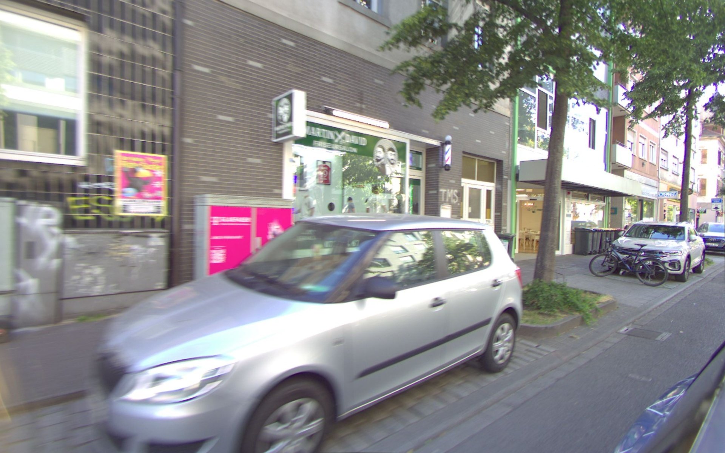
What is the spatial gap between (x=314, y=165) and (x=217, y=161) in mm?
7170

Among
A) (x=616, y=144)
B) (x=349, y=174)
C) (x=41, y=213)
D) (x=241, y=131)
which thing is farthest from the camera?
(x=616, y=144)

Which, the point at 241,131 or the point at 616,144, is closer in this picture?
the point at 241,131

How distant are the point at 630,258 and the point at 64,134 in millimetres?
11709

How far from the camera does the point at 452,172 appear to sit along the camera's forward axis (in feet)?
32.5

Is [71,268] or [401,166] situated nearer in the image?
[71,268]

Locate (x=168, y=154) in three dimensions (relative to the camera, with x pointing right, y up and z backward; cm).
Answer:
(-273, 94, -541)

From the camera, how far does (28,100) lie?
4.64 m

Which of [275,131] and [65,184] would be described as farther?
[275,131]

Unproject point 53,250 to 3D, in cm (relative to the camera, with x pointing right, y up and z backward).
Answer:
(-349, -32, -429)

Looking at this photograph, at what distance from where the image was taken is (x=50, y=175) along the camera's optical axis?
456 cm

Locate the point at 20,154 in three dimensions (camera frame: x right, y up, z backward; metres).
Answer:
(-4.10, 0.80, -4.57)

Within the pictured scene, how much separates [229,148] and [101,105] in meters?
1.74

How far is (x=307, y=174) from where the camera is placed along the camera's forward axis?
1286cm

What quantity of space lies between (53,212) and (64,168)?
2.30 ft

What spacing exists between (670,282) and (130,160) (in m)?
11.9

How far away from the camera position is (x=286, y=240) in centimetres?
325

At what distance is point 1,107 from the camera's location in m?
4.49

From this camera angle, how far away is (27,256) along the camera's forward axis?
4.16m

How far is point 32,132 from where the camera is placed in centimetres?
466

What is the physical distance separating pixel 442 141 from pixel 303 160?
16.7 feet

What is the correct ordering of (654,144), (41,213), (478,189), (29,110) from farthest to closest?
(654,144) → (478,189) → (29,110) → (41,213)

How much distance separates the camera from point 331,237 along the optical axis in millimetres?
2915
